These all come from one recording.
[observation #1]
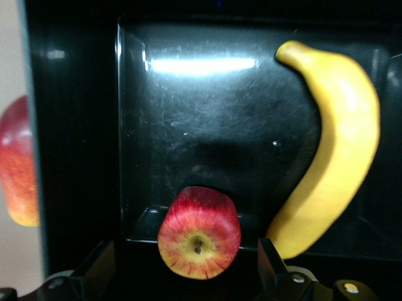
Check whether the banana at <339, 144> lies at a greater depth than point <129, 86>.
No
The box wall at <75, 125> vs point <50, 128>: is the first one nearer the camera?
No
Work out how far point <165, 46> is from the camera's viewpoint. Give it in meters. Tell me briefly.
Around 0.216 meters.
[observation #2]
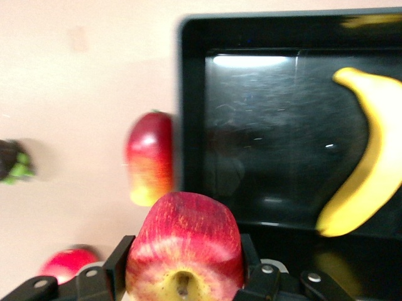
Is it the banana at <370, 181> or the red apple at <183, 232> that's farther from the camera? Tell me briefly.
Looks like the banana.
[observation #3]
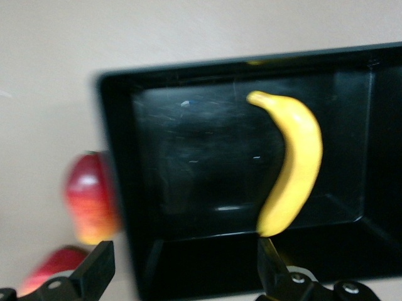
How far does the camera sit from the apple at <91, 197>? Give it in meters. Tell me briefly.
0.275 meters or so.
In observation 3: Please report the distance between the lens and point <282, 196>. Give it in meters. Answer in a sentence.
That's 0.305 meters.
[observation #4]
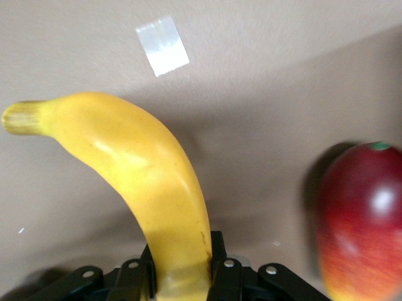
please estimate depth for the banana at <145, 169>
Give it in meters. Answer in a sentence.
I'd estimate 0.100 meters.
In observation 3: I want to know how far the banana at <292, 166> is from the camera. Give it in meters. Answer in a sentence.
The camera is 0.298 meters from the banana at <292, 166>.
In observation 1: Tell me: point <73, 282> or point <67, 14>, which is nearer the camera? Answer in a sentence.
Point <73, 282> is closer to the camera.
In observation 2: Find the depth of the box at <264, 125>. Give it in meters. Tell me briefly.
0.292 meters from the camera.
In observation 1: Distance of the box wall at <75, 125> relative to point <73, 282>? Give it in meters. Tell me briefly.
Approximately 0.101 meters.
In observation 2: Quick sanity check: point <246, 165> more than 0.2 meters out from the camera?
Yes
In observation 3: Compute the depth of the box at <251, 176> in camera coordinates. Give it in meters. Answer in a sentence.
It's about 0.334 meters away.
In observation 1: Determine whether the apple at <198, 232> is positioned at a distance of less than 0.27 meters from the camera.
Yes
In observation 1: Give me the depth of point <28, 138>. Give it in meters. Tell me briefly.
Around 0.184 meters.
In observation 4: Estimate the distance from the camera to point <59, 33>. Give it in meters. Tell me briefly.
Estimated at 0.147 meters.
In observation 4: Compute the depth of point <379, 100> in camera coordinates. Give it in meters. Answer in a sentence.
The depth is 0.178 meters.
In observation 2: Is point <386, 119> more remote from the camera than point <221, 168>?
No
